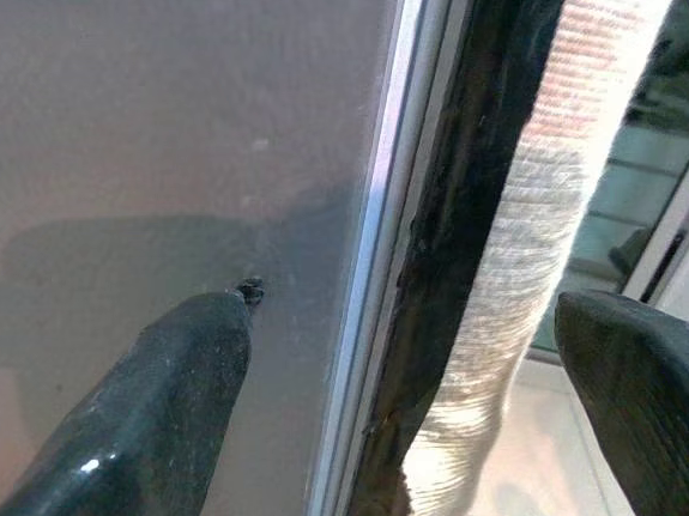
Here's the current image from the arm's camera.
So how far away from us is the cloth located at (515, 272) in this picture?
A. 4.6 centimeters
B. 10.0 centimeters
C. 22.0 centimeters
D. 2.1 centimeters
B. 10.0 centimeters
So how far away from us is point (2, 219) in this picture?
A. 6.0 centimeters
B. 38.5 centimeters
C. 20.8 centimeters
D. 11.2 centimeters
D. 11.2 centimeters
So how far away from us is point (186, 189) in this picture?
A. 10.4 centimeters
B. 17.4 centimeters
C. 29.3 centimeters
A. 10.4 centimeters
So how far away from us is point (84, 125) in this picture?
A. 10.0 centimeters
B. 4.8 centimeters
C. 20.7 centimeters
A. 10.0 centimeters
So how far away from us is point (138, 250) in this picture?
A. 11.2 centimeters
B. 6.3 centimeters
A. 11.2 centimeters
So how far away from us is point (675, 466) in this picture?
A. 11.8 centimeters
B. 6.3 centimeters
B. 6.3 centimeters
